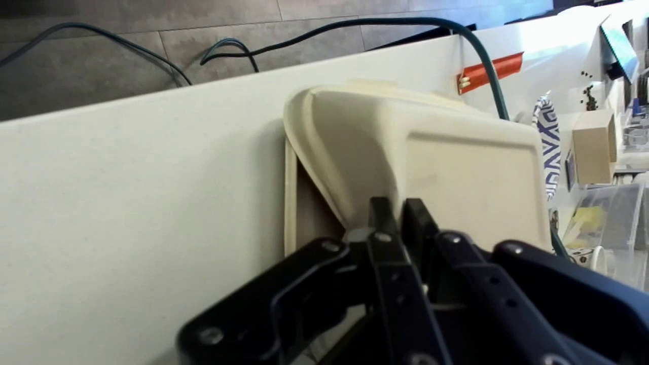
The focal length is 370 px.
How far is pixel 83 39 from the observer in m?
0.843

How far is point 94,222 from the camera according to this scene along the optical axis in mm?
149

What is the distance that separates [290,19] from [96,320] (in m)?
1.286

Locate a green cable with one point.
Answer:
[482,56]

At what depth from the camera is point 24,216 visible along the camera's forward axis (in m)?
0.133

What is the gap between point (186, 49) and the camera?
1.015m

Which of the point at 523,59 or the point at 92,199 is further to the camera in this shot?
the point at 523,59

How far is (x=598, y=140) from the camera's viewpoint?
2.581 ft

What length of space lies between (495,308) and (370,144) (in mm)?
100

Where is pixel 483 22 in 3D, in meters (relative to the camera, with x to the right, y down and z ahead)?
(1.057, -1.096, 2.522)

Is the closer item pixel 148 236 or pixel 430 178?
pixel 148 236

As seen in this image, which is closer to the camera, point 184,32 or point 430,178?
point 430,178

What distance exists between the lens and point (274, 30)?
1226mm

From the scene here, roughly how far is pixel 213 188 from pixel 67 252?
0.216ft

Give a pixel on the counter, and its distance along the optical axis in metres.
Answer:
(127, 228), 0.158 metres

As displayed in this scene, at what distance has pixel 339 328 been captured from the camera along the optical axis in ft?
0.405

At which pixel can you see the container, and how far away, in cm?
(471, 187), 20.4 cm

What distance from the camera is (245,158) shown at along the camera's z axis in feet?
0.661

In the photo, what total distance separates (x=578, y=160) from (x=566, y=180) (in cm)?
10.0

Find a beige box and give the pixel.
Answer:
(290, 203)

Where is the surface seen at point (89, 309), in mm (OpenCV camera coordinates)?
(-94, 50, 148)
